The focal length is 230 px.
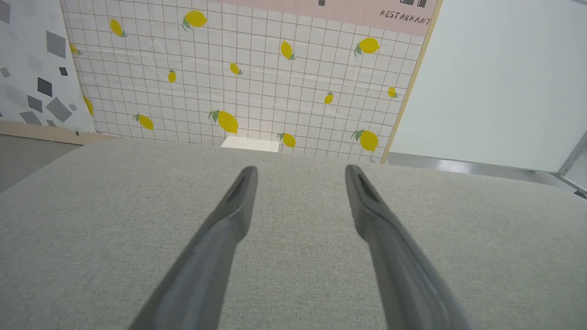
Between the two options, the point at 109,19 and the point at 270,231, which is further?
the point at 109,19

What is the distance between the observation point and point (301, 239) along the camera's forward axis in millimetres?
256

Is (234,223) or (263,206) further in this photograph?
(263,206)

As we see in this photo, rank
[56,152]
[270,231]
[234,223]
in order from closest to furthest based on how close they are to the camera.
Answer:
1. [234,223]
2. [270,231]
3. [56,152]

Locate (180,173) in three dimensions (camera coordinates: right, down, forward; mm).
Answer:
(-172, 25, 347)

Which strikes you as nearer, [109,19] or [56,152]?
[109,19]

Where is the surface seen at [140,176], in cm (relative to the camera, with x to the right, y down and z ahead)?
(-22.5, 2.9, 33.1)

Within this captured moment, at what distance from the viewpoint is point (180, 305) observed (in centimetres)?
5.4

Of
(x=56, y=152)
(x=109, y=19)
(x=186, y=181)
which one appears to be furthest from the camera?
(x=56, y=152)

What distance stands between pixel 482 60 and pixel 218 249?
4.308 ft

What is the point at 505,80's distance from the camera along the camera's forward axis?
3.258 feet

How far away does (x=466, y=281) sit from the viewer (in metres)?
0.232

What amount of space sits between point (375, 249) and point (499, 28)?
129.2 centimetres

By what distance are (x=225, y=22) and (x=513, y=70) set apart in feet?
4.097

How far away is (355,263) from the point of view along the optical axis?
9.30 inches

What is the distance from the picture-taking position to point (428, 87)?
40.10 inches

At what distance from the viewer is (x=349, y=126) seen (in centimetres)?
93.3

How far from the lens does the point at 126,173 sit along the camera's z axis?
0.336 meters

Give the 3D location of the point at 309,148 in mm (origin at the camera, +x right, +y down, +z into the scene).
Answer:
(78, -36, 987)

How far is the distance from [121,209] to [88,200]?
5.3 centimetres

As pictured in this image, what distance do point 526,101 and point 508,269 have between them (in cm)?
125.4

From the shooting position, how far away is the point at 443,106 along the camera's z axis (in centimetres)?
106.0

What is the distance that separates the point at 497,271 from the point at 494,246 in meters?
0.045
